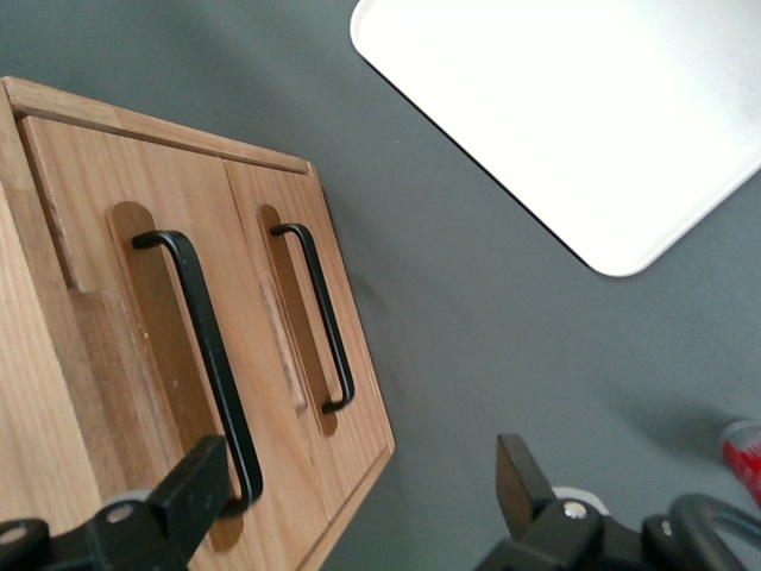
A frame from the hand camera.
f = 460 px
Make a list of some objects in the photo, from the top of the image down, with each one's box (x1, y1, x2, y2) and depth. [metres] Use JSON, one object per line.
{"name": "white tray", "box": [351, 0, 761, 276], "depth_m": 0.414}
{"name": "wooden cabinet", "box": [0, 79, 394, 570], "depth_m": 0.225}

